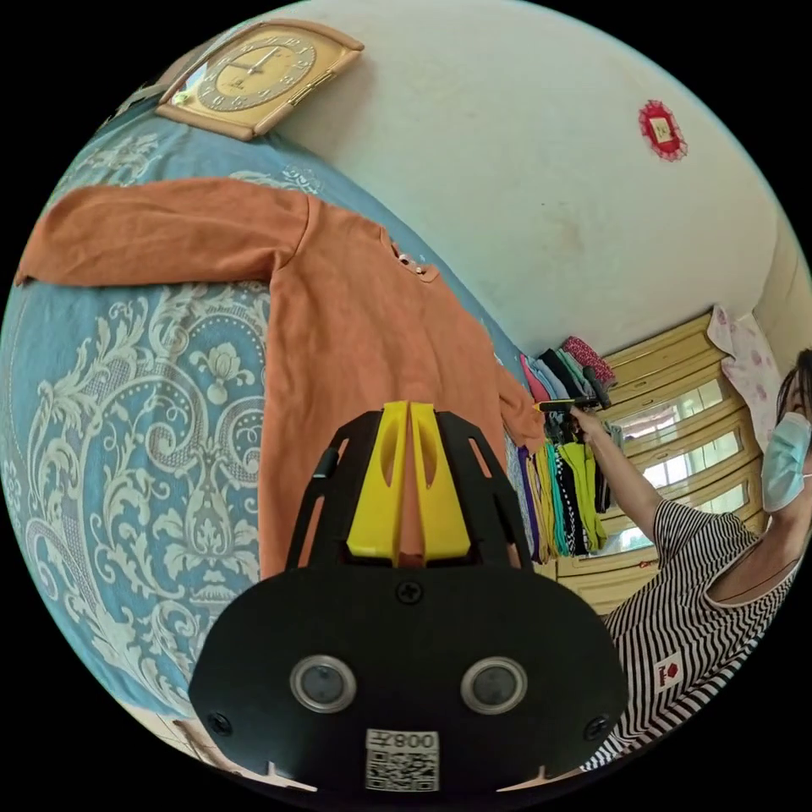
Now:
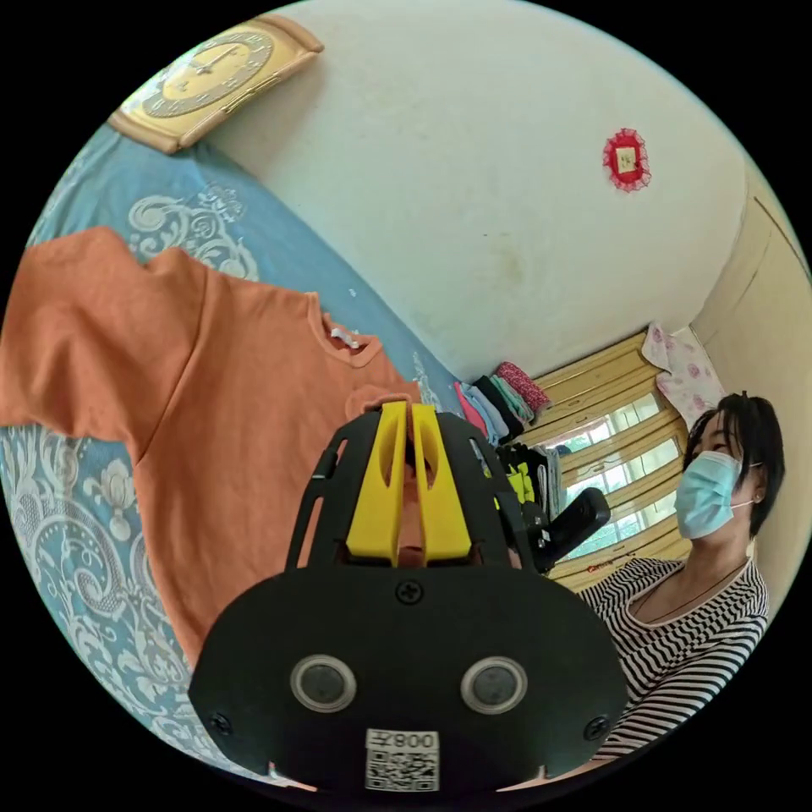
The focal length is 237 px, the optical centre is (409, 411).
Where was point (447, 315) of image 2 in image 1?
[511, 285]
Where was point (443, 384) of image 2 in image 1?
[509, 354]
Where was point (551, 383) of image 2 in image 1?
[619, 362]
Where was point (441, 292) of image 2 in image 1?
[505, 261]
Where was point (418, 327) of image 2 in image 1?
[484, 297]
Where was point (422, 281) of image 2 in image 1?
[486, 250]
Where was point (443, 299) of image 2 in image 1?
[507, 268]
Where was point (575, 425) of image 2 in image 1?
[641, 407]
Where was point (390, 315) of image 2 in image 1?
[457, 283]
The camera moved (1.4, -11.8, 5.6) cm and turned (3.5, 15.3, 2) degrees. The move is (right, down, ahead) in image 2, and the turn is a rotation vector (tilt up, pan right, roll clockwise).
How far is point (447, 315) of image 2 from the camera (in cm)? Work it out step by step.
Match in image 1: (511, 285)
Lens distortion: too large to triangulate
Estimated depth ≈ 125.1 cm
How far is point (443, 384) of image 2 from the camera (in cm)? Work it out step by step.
Match in image 1: (509, 354)
Lens distortion: too large to triangulate
Estimated depth ≈ 147.2 cm
